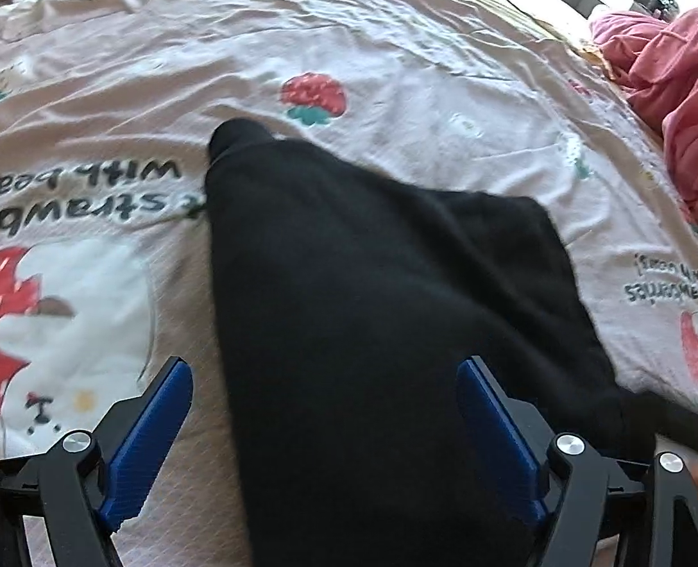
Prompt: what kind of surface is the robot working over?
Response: A bed with a printed sheet

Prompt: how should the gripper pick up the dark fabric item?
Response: Pinch a fold or edge of it gently, without catching the sheet underneath.

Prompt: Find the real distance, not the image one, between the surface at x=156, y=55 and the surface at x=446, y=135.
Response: My estimate is 26.6 cm.

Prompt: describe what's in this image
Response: A black piece of fabric, possibly a garment, lies on a pale strawberry-print sheet between blue-padded gripper fingers, with bunched pink fabric at the upper right.

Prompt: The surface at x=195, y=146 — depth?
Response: Somewhere near 23.3 cm.

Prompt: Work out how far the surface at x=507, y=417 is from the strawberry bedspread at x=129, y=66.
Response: About 34.8 cm apart.

